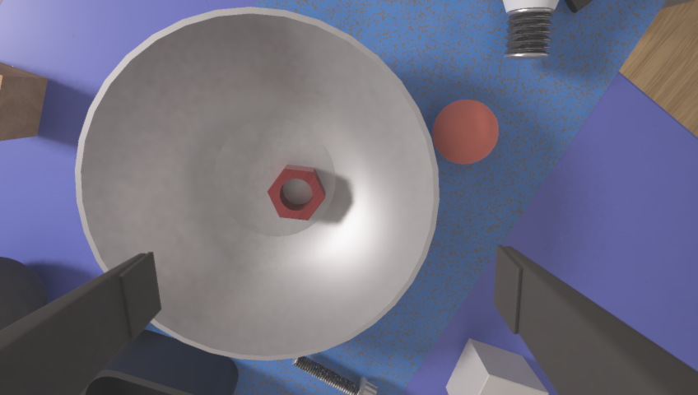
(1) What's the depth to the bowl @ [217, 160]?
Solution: About 288 mm
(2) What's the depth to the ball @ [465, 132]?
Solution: About 253 mm
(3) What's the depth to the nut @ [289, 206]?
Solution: About 284 mm
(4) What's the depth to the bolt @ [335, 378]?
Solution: About 315 mm
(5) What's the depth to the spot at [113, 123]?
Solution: About 235 mm
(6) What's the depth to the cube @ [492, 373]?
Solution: About 288 mm
